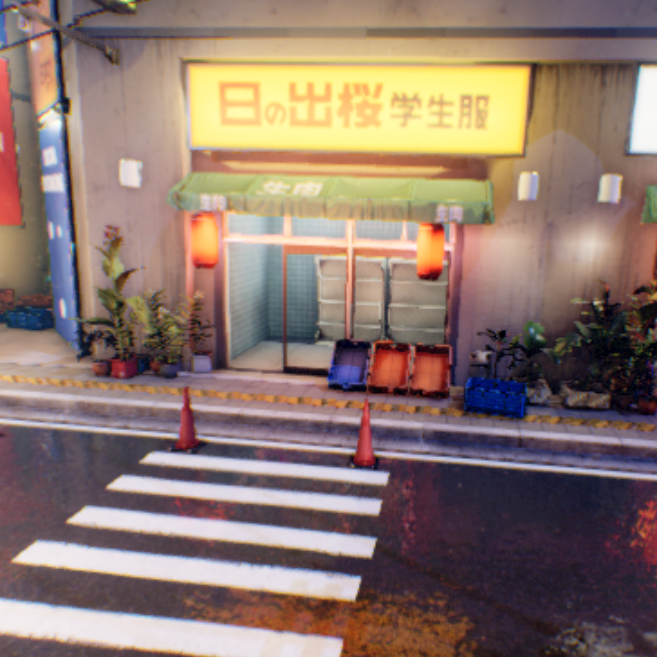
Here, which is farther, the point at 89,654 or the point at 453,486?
the point at 453,486

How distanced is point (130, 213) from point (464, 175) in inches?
231

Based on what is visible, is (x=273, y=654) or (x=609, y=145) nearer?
(x=273, y=654)

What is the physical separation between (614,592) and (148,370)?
8.63 meters

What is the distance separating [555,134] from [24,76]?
14.9 m

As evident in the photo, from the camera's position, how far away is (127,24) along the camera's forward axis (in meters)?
10.0

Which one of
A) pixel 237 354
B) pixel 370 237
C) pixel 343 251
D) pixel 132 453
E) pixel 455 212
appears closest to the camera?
pixel 132 453

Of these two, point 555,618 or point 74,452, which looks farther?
point 74,452

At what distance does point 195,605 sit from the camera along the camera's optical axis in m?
4.86

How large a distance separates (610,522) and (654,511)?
66cm

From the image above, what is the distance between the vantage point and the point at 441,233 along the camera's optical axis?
9.41 m

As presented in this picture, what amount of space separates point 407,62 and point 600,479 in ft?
22.8

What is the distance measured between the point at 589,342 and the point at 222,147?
6.91m

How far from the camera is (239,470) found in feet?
24.1

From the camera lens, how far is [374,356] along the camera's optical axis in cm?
1010

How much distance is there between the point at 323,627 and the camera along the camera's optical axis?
4550mm

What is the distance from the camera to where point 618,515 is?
6.14 m

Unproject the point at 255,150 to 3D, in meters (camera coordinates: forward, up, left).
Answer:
(10.04, 3.01, 1.18)

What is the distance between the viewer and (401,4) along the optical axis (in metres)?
8.96

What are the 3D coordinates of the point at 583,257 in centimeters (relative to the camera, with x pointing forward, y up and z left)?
(927, 119, -429)

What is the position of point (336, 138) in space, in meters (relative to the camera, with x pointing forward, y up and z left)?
(9.69, 3.16, -0.18)

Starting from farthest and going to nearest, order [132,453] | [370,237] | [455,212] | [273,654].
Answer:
1. [370,237]
2. [455,212]
3. [132,453]
4. [273,654]

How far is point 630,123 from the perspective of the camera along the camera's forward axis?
28.2ft
